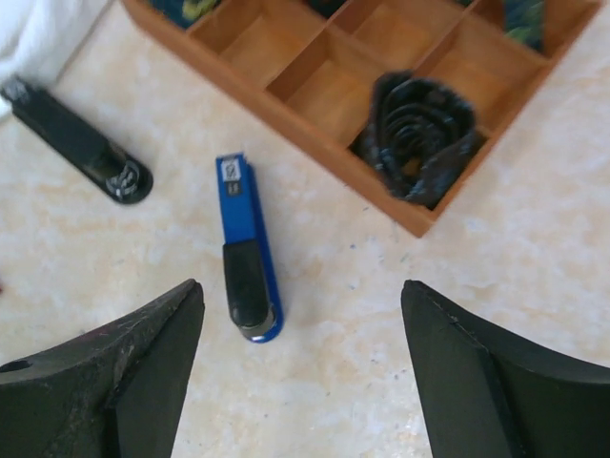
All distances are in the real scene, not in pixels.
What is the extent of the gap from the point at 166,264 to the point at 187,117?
0.452ft

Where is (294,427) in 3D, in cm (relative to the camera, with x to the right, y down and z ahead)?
(-0.8, 15.1, 31.2)

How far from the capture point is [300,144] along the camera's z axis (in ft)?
1.170

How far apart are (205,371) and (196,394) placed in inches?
0.71

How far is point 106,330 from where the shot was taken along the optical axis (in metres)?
0.096

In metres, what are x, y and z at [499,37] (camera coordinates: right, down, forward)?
(0.165, -0.161, 0.342)

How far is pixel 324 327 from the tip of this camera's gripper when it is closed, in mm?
191

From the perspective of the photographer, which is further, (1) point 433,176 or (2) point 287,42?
(2) point 287,42

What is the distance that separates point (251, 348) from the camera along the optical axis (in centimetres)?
32.8

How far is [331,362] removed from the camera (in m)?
0.323

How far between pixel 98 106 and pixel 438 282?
348 millimetres

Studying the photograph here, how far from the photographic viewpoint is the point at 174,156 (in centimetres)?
37.4

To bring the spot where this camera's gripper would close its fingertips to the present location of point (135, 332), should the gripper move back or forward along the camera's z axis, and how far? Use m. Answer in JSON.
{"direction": "back", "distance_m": 0.055}

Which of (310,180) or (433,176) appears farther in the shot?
(310,180)

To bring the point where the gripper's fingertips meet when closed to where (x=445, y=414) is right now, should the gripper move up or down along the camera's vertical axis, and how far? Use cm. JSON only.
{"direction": "down", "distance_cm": 2.5}

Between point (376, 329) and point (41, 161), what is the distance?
0.332 meters

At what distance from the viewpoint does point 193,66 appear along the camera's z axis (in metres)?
0.388

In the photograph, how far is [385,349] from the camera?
1.064ft

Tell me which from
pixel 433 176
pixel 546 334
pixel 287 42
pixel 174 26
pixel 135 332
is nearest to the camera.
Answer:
pixel 135 332

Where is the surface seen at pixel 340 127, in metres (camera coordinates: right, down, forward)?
(0.032, -0.091, 0.372)

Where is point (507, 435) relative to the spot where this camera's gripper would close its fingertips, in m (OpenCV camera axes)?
(0.036, 0.015, -0.078)

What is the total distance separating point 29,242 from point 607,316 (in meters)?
0.488

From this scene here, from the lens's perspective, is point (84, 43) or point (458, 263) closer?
point (458, 263)

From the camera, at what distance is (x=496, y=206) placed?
351 mm

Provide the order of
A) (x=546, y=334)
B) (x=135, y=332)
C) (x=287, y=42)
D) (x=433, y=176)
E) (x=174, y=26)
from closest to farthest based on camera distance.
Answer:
(x=135, y=332) < (x=433, y=176) < (x=546, y=334) < (x=174, y=26) < (x=287, y=42)

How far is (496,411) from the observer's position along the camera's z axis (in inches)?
2.94

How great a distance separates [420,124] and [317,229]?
120mm
